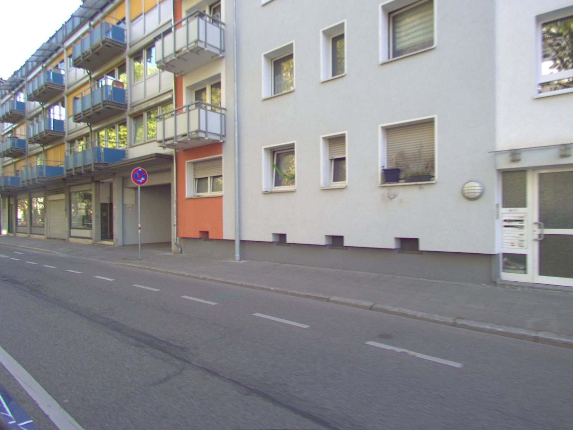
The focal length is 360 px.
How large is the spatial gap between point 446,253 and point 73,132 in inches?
853

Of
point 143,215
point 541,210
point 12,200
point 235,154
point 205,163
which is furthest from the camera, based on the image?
point 12,200

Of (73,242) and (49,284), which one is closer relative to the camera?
(49,284)

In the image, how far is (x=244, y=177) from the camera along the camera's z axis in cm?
1122

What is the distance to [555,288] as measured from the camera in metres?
6.34

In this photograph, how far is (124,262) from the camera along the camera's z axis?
1256cm

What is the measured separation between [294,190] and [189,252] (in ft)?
18.6

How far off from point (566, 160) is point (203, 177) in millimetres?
10492

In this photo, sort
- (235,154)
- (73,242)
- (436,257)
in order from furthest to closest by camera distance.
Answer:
(73,242) > (235,154) > (436,257)

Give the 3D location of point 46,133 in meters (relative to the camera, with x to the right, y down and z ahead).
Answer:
(-14.45, -4.74, 21.19)

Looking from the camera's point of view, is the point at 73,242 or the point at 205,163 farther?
the point at 73,242

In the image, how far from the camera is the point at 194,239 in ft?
43.3

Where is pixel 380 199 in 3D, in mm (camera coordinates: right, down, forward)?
(2173, -345, 8308)

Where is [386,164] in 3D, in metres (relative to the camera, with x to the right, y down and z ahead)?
(2.35, -1.15, 8.46)

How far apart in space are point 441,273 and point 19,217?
111ft

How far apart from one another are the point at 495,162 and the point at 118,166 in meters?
13.9

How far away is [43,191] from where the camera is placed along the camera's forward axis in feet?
79.7

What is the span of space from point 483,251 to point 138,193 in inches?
641

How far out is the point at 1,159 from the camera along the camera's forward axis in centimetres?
2857

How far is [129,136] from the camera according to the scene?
54.3ft

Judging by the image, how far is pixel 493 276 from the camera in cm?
698

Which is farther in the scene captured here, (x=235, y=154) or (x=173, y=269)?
(x=235, y=154)

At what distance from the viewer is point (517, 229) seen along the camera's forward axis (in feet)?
22.9
